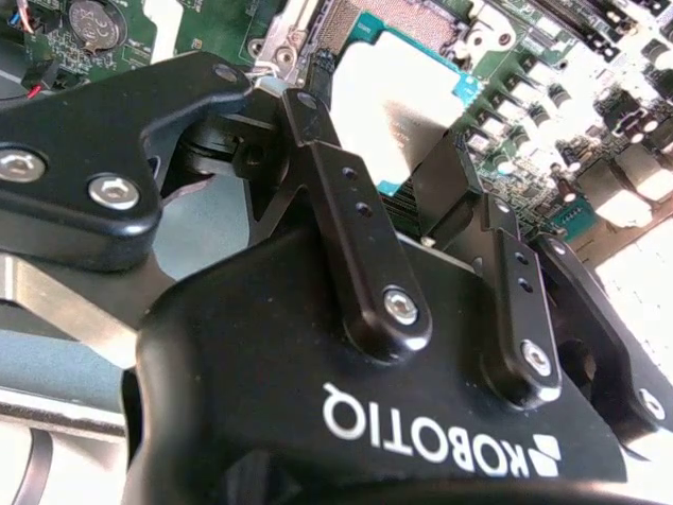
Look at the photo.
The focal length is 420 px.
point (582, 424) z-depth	71 millimetres
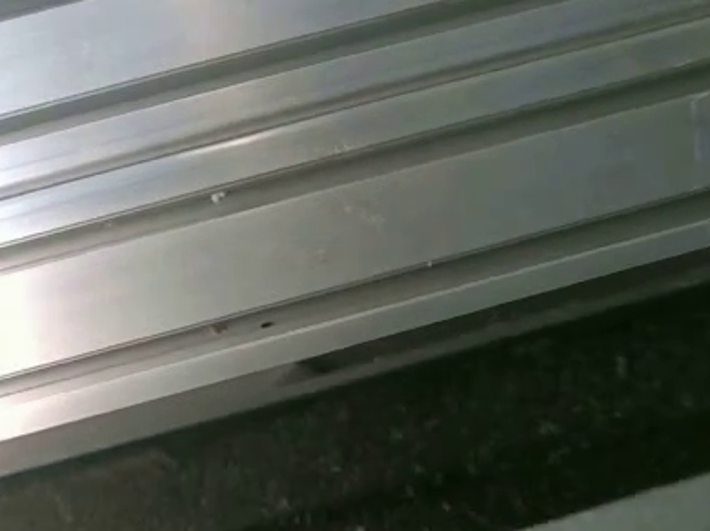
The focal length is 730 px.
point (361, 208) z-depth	234 millimetres
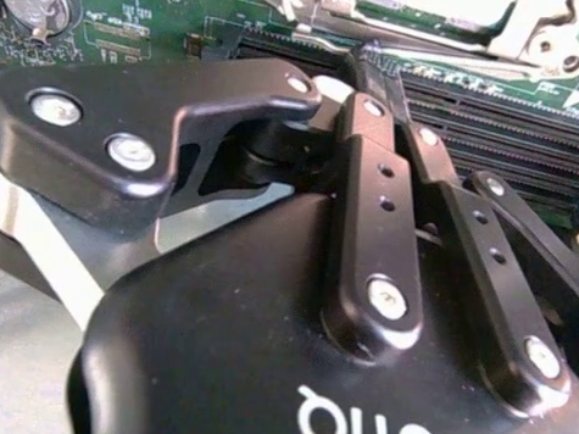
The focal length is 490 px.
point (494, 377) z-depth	65 millimetres
